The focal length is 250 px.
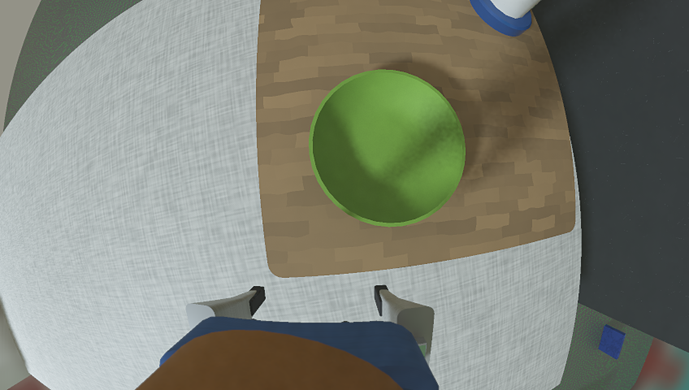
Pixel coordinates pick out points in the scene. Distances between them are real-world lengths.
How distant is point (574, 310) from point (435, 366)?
0.232 meters

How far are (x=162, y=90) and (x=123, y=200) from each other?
0.133 meters

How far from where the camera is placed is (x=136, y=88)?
0.215 meters

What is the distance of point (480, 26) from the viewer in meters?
0.226

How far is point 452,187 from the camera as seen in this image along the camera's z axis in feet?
0.645

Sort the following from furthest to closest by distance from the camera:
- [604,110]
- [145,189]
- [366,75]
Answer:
[604,110] → [145,189] → [366,75]

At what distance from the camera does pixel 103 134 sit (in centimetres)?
21.4

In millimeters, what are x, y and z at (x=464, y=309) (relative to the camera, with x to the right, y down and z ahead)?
(126, 120, 228)

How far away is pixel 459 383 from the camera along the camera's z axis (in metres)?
0.230

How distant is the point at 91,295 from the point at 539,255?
23.39 inches

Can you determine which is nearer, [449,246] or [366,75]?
[366,75]

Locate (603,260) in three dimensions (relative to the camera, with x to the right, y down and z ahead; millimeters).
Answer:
(593, 150, 353)

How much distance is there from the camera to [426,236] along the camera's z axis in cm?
22.5

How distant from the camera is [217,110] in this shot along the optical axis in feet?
0.719

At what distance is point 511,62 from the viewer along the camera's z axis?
0.746 feet

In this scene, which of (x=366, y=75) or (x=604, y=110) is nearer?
(x=366, y=75)

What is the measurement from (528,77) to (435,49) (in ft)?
0.420
